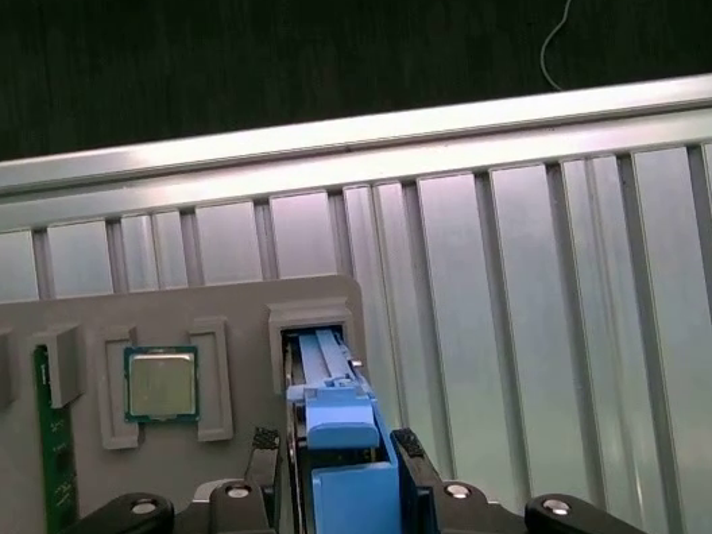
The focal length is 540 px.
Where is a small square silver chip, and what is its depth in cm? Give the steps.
Pixel: (161, 380)
Edges: (160, 347), (162, 421)
Apparent size = sqrt((162 - 160)^2 + (421 - 347)^2) = 74 px
True size: about 3.6 cm
Depth = focal length * true size / apparent size = 540 * 3.6 / 74 = 26.3 cm
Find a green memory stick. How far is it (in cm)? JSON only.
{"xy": [60, 453], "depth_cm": 25.6}
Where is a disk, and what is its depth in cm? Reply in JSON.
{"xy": [324, 359], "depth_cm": 19.6}
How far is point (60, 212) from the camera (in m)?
0.28
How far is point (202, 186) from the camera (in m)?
0.28
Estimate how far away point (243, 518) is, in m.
0.10
